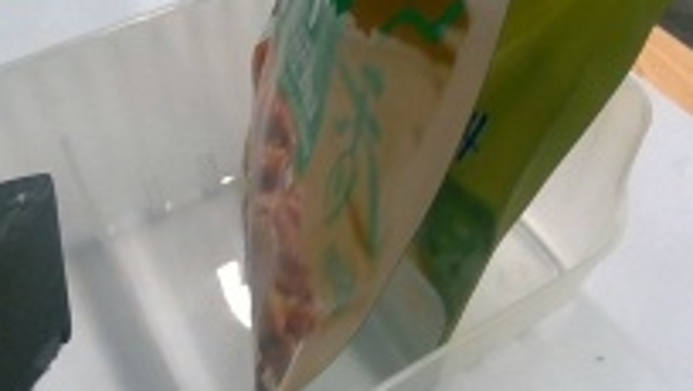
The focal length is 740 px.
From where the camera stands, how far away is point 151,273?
0.300 m

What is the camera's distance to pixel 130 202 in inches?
12.05

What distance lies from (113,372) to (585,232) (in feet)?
0.608

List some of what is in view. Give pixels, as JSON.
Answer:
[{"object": "pouch", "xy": [429, 42]}]

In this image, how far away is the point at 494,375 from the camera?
27.5cm

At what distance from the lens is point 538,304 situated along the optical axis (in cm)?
25.6

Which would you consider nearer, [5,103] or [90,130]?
[5,103]

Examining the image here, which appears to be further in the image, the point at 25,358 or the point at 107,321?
the point at 107,321

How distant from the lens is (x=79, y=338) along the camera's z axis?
284mm

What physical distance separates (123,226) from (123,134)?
47mm

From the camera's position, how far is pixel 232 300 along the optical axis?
0.294 metres

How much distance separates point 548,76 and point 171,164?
19.2cm

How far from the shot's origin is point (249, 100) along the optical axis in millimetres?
303

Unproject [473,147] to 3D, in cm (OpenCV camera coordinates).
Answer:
(3.2, -1.2, 18.7)

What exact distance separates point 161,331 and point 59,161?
7.5 cm

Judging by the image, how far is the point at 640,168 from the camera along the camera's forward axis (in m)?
0.336

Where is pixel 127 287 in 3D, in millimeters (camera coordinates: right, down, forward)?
(-88, 36, 297)

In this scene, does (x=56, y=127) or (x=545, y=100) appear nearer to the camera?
(x=545, y=100)
